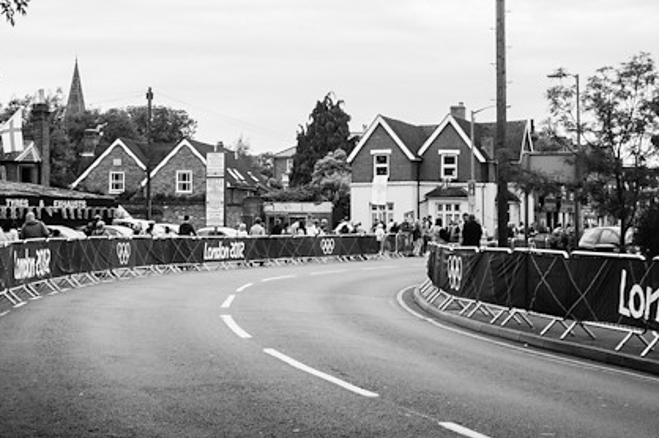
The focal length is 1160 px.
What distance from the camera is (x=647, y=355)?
14876 mm

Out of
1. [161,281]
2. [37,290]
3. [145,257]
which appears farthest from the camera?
[145,257]

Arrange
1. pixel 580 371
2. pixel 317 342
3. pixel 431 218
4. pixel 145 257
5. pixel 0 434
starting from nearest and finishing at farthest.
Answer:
1. pixel 0 434
2. pixel 580 371
3. pixel 317 342
4. pixel 145 257
5. pixel 431 218

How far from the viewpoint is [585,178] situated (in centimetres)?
4056

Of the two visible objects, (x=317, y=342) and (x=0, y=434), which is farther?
(x=317, y=342)

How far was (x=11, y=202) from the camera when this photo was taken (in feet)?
215

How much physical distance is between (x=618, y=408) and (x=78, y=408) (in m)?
4.84

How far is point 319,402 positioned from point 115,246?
80.6ft

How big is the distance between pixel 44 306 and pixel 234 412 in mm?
12587

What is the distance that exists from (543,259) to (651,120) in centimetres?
2012

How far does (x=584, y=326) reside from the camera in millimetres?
16639

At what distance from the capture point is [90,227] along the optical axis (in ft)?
147

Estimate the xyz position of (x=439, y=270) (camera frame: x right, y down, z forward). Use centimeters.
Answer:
(234, 109, 2548)

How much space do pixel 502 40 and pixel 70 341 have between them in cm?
1444

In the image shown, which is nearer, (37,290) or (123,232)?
(37,290)

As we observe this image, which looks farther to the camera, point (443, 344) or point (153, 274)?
point (153, 274)

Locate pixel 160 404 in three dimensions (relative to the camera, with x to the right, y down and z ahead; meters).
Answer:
(-1.55, 1.69, 10.67)

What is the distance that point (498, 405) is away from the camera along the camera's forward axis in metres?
10.9

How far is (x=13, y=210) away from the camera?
64.4 meters

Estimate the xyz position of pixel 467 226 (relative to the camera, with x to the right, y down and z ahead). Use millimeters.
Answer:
(3205, 148, 27642)

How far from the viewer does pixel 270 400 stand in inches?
432

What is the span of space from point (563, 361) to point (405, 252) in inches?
1723

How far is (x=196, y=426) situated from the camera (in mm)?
9563
